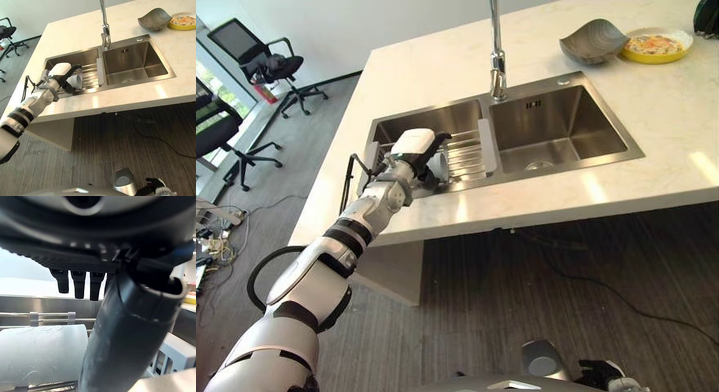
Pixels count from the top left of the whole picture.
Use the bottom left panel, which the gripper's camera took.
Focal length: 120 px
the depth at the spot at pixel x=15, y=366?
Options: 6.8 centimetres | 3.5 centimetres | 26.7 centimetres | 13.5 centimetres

13.5 centimetres

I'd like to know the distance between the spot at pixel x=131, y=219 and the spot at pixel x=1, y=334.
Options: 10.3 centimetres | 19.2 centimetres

19.2 centimetres

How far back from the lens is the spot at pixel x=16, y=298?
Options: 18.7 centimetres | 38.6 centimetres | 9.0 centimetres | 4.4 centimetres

38.6 centimetres

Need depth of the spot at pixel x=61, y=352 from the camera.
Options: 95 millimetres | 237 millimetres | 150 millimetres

150 millimetres

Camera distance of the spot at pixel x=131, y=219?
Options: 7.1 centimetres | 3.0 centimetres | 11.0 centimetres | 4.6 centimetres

4.6 centimetres

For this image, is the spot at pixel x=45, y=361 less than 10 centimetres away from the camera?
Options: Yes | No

No

